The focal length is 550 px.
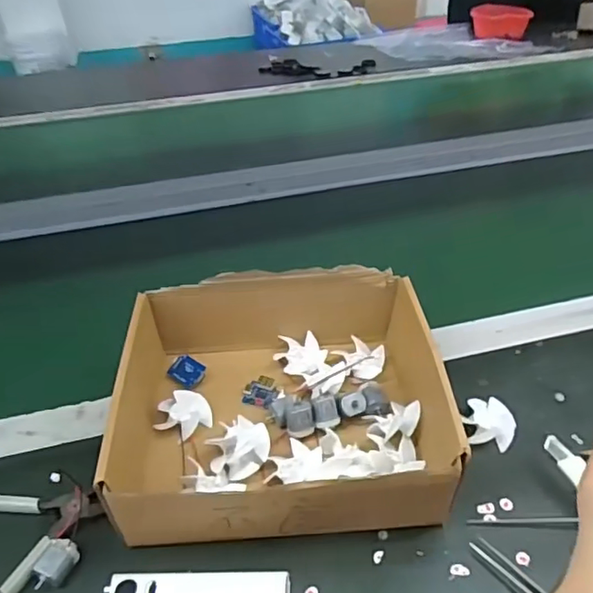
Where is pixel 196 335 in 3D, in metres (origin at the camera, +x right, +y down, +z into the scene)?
(-0.083, 0.032, 0.460)

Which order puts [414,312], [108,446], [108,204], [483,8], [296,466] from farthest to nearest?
[483,8] > [108,204] > [414,312] > [296,466] > [108,446]

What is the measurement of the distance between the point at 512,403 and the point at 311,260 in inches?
25.04

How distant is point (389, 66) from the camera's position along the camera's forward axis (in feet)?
3.56

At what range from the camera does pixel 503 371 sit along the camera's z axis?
1.482 feet

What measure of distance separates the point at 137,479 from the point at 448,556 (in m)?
0.20

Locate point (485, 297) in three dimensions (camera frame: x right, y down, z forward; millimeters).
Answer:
(349, 2, 1022)

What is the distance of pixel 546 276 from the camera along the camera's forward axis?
954mm

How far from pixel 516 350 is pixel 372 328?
123 millimetres

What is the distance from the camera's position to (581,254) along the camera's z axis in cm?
91.0

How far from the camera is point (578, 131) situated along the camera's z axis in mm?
842

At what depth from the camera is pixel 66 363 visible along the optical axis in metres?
0.65

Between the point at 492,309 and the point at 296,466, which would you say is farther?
the point at 492,309

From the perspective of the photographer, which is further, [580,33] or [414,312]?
[580,33]

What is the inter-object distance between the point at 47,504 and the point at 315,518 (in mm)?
177

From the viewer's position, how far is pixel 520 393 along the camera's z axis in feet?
1.42

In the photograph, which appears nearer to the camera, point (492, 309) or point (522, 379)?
point (522, 379)

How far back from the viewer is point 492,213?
96.7 centimetres

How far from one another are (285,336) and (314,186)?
331 mm

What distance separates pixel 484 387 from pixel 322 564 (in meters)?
0.19

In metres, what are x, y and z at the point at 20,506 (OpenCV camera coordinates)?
(-0.183, 0.139, 0.366)

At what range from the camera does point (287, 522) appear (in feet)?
1.09

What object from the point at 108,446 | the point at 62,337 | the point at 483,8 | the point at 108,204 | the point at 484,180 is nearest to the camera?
the point at 108,446
